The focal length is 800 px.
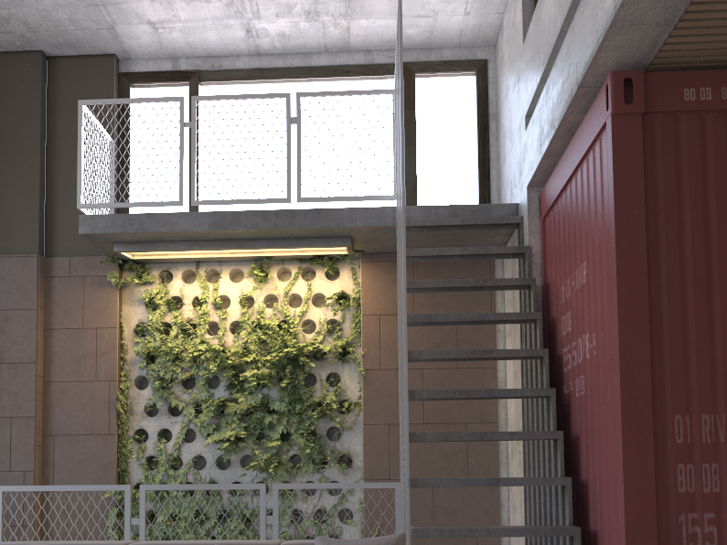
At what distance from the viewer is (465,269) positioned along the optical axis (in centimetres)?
750

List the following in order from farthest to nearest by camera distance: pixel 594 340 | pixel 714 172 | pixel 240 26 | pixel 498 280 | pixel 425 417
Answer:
pixel 240 26 > pixel 425 417 > pixel 498 280 > pixel 594 340 > pixel 714 172

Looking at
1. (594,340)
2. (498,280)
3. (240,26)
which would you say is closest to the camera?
(594,340)

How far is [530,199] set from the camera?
21.1ft

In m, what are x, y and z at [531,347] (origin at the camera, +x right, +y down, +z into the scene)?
(1.27, 0.57, 6.11)

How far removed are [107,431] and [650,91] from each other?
17.4 ft

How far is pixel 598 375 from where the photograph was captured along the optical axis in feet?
15.3

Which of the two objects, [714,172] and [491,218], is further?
[491,218]

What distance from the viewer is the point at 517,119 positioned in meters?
6.93

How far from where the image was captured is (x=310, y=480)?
724cm

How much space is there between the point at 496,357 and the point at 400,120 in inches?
68.7

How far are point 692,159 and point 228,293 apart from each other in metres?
4.47

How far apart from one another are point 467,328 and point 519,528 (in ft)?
9.76

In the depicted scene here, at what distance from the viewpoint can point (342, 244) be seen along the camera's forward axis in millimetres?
7025

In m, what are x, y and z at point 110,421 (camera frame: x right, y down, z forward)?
(-2.36, 1.36, 7.28)

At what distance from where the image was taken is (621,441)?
13.5 feet

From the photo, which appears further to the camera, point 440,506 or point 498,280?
point 440,506

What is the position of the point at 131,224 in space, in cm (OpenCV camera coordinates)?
(-194, -39, 682)

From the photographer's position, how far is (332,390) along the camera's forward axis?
7.44 m

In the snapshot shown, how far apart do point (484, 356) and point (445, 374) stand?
5.73 feet

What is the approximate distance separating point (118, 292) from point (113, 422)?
4.04 feet

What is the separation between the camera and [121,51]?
26.7ft
